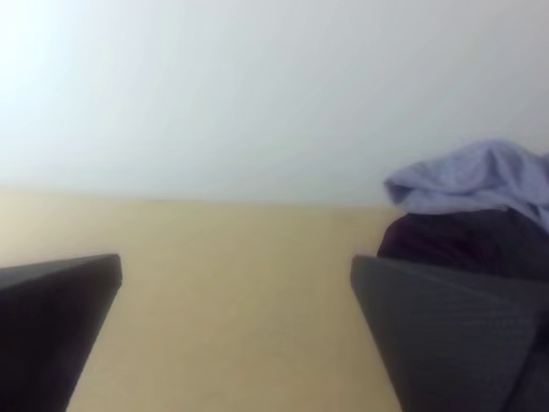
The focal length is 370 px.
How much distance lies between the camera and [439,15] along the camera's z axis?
0.507 meters

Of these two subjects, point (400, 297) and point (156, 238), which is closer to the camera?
point (400, 297)

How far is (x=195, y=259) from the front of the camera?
0.439m

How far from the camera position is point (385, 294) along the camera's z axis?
0.294 ft

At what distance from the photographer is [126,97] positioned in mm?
698

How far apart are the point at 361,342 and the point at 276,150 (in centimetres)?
43.4

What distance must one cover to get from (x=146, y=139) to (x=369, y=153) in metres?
0.443

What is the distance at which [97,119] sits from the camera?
737mm

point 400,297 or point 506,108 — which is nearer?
point 400,297

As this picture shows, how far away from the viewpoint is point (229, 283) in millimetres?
390

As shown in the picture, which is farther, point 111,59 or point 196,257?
point 111,59

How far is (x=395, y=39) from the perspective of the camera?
0.541m

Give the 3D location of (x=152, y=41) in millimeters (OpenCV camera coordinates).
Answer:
(-232, -316, 637)

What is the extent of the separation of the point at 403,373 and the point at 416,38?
58.5cm

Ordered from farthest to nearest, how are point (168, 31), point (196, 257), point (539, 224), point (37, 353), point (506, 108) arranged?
point (168, 31), point (506, 108), point (196, 257), point (539, 224), point (37, 353)

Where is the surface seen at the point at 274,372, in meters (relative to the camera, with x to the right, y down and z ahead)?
(0.002, 0.132, 0.272)

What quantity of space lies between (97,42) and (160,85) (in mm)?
188

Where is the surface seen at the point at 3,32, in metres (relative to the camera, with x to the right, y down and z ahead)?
(-0.727, -0.456, 0.720)

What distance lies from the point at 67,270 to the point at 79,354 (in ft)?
0.077

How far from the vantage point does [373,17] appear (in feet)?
1.755

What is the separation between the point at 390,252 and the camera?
1.241 ft

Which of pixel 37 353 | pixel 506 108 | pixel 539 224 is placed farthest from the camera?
pixel 506 108

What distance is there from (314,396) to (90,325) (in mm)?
209
